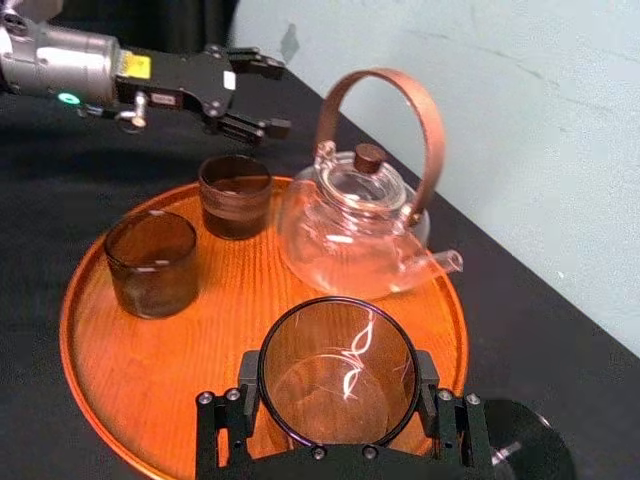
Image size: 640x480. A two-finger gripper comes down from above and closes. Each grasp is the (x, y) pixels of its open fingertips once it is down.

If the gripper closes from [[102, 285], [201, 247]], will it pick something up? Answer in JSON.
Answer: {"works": true}

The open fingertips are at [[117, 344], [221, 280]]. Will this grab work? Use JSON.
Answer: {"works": false, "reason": "slips"}

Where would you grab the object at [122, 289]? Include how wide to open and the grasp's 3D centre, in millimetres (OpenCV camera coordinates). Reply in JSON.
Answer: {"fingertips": [[94, 274], [211, 257]], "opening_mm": 88, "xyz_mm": [-133, 15, 313]}

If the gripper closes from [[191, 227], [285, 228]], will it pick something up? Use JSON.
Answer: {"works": false, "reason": "slips"}

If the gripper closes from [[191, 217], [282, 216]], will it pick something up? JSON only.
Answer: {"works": true}

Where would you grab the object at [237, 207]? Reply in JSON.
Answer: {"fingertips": [[188, 196], [280, 202]]}

